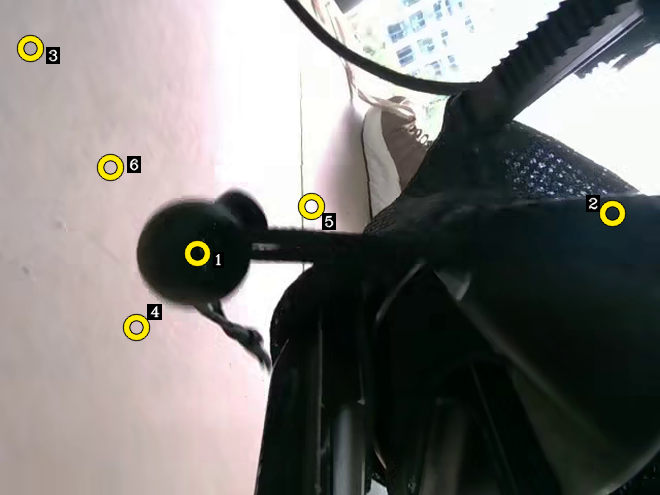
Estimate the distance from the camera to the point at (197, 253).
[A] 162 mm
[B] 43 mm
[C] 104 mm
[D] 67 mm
[D]
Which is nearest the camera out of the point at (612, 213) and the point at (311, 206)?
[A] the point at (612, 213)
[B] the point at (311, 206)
[A]
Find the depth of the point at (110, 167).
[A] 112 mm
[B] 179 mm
[B]
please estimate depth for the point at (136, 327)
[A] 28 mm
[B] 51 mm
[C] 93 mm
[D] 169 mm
[D]
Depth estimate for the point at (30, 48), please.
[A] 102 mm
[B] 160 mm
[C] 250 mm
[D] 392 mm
[B]
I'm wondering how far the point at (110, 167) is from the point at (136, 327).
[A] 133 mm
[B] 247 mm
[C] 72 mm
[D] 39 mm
[C]
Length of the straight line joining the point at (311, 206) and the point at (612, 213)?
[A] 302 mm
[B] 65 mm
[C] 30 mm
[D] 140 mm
[A]
